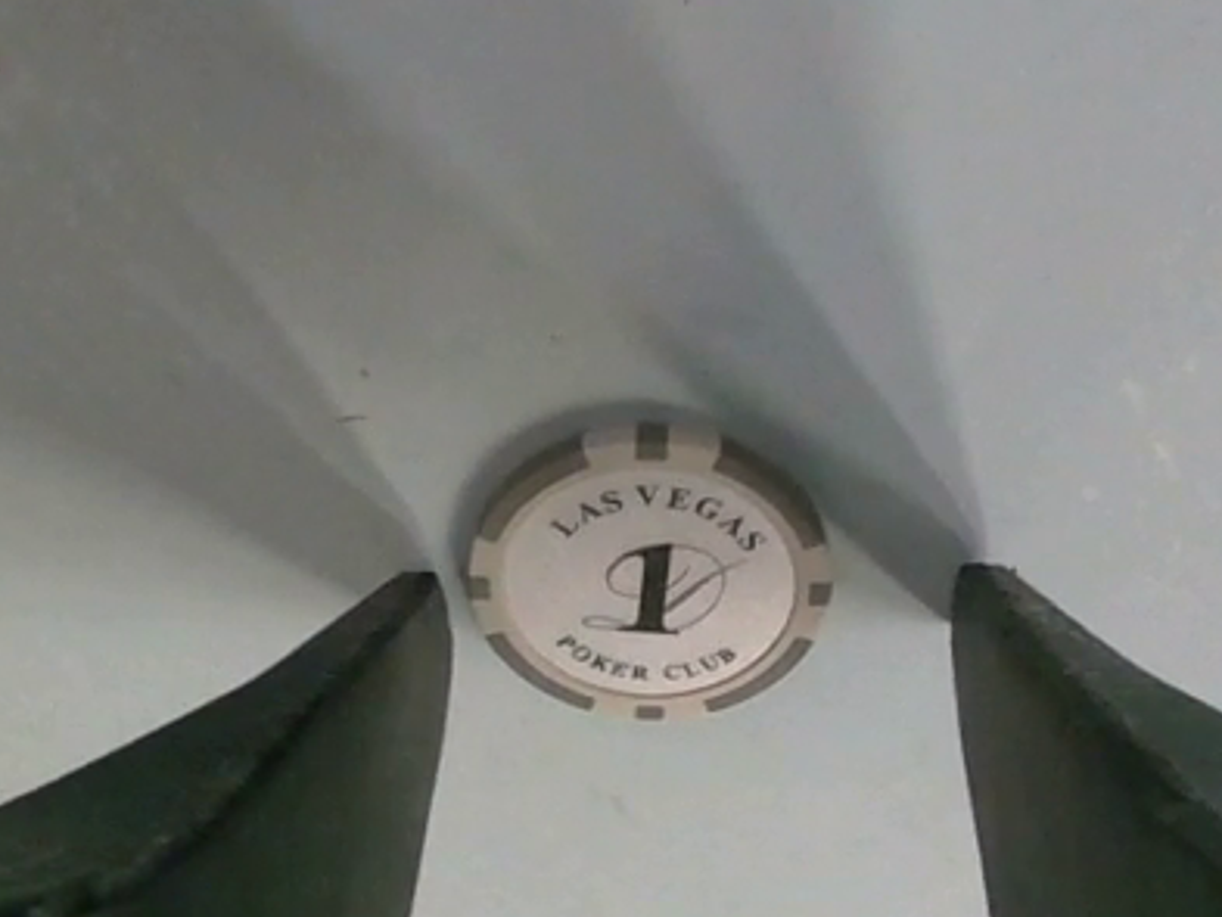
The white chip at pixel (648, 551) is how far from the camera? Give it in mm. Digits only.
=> 148
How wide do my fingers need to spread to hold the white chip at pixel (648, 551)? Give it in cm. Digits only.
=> 4.0
